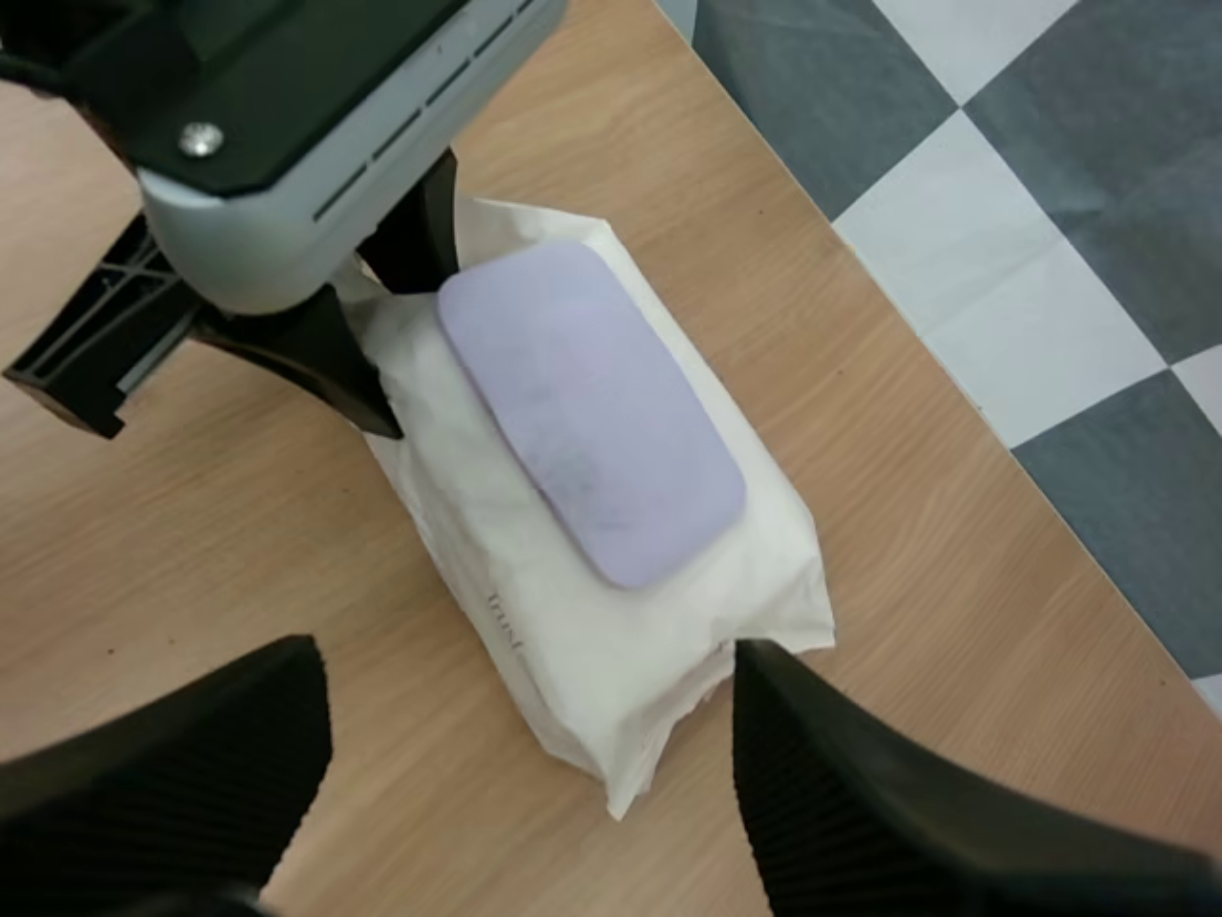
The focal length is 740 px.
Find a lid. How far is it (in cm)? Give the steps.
Location: (589, 409)
Edge pixels: (501, 258), (690, 559)
Apparent size = √((690 - 501)² + (559 - 258)²) = 355 px
Real size ≈ 11.1 cm
Depth = focal length · real size / apparent size = 740 · 11.1 / 355 = 23.1 cm
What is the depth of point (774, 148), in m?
0.40
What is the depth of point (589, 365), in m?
0.23
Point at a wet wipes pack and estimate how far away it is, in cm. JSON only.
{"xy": [650, 633], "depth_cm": 22.3}
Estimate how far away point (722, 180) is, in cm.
38.1
